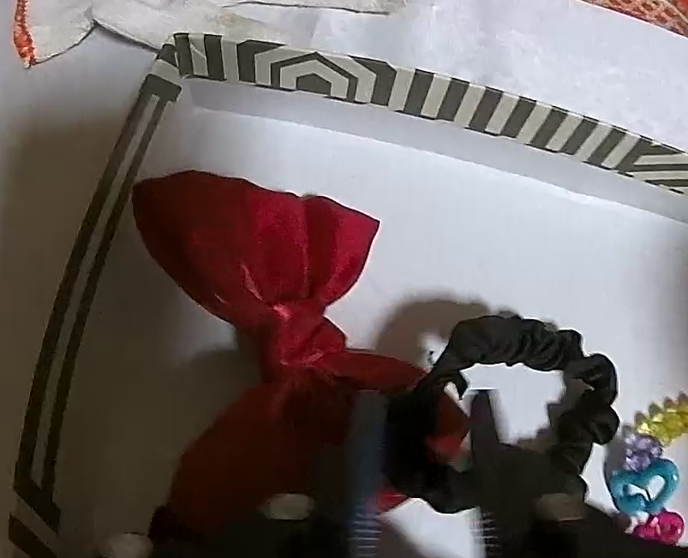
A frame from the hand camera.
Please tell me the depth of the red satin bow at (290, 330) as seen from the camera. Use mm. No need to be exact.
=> 125mm
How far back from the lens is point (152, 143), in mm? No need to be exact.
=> 143mm
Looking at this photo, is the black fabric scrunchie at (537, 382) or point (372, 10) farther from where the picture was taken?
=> point (372, 10)
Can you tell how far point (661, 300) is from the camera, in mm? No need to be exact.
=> 159mm
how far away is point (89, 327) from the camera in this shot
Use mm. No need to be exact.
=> 126mm
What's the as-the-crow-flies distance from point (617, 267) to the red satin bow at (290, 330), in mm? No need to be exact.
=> 112mm
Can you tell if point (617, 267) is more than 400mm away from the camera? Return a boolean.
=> false
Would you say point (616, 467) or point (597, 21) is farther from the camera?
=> point (597, 21)
